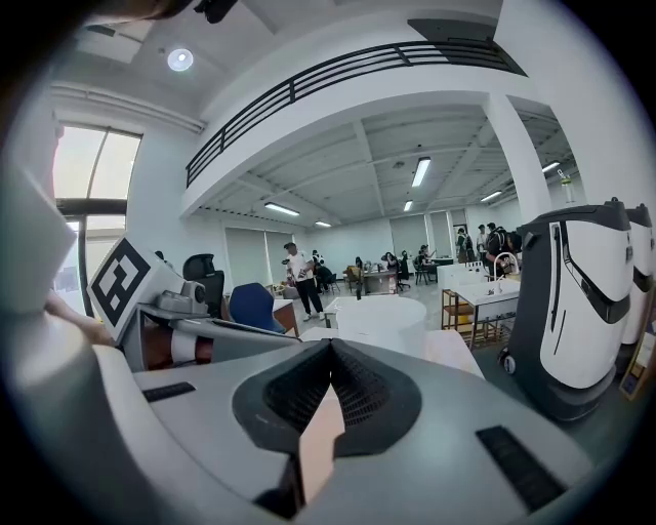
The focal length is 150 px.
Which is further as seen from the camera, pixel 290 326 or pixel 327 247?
pixel 327 247

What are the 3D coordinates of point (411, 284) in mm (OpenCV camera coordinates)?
(2631, 740, 4589)

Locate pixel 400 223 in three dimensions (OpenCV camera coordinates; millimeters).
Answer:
(2273, -1233, 4633)

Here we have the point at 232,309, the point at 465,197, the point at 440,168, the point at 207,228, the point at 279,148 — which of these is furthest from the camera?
the point at 465,197

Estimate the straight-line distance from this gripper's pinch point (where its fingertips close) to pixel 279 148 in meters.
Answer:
2.112

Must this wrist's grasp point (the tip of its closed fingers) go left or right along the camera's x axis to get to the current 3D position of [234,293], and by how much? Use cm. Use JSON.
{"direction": "left", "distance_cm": 89.7}

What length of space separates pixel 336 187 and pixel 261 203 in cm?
188.2

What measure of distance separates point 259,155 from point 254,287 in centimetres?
159.7

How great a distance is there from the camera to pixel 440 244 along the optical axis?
4.366 meters

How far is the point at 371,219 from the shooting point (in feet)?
15.325

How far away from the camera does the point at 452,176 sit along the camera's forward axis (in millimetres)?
2802

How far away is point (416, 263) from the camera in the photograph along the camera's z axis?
14.752 ft

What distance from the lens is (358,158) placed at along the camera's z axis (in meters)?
2.394

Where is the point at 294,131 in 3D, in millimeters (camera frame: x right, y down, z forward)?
(-369, -1385, 1347)

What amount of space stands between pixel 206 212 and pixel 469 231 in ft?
25.324

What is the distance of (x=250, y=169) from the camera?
2.265m

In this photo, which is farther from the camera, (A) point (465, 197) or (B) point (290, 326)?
(A) point (465, 197)

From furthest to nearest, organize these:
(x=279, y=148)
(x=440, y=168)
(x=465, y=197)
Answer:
1. (x=465, y=197)
2. (x=440, y=168)
3. (x=279, y=148)

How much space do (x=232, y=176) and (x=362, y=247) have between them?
3839mm

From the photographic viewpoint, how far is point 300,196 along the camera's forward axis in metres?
3.706

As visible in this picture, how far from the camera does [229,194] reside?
2834 mm

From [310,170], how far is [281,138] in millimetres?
1298

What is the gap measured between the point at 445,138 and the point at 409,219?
300.5 cm

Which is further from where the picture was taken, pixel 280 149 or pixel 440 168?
pixel 440 168

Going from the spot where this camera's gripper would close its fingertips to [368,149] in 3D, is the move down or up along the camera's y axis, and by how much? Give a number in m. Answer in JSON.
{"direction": "up", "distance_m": 1.611}

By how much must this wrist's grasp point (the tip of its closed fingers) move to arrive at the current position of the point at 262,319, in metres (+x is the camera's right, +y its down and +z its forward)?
(-0.646, 0.517, 1.295)

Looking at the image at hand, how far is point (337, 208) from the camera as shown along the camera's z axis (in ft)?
15.288
